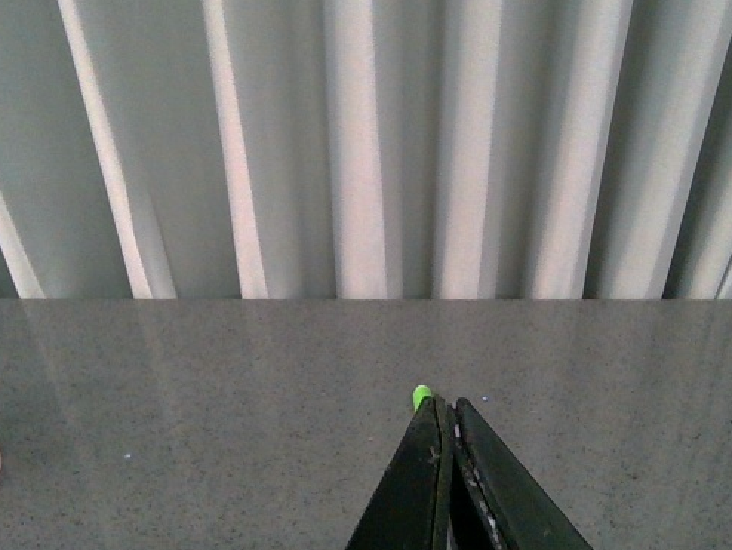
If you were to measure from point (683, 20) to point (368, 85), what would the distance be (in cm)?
28.2

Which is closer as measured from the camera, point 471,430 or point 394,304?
point 471,430

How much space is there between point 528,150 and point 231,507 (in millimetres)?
439

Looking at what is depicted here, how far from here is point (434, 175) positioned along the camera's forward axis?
636 millimetres

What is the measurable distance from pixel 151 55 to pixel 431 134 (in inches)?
11.16

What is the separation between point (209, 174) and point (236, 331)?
6.77 inches

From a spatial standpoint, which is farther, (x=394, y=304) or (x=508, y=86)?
(x=394, y=304)

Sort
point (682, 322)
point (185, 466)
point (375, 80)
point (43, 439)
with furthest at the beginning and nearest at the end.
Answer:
point (682, 322), point (375, 80), point (43, 439), point (185, 466)

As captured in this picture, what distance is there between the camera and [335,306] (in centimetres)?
66.4

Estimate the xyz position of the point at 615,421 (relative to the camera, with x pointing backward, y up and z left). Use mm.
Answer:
(-481, -122, -207)

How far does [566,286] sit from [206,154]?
41.7 cm

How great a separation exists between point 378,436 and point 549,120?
348 mm

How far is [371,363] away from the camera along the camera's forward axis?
0.563 m

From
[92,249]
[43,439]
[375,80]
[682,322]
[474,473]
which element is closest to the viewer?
[474,473]

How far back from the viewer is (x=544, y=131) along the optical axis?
23.31 inches

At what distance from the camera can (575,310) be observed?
64.1cm

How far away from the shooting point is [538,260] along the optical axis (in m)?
0.651

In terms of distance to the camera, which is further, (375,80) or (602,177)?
(602,177)

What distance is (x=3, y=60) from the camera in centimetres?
56.0

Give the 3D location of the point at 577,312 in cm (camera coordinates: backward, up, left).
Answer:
(-64.1, -4.1, -23.2)

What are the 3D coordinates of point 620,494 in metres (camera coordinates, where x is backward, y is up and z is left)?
(-0.414, -0.158, -0.182)

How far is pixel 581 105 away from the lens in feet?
1.776

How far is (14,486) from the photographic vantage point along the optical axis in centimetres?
43.7
